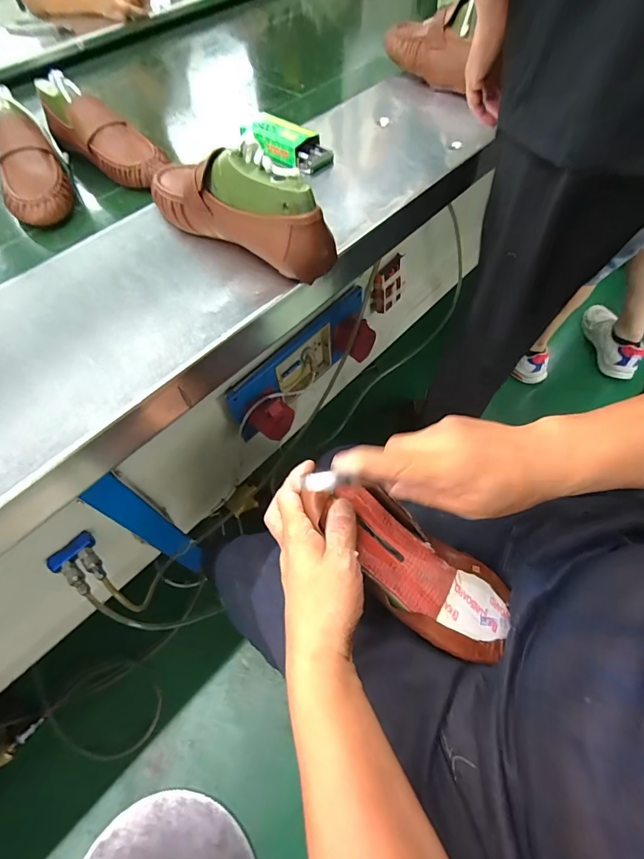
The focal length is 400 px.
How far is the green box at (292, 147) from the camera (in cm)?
54.8
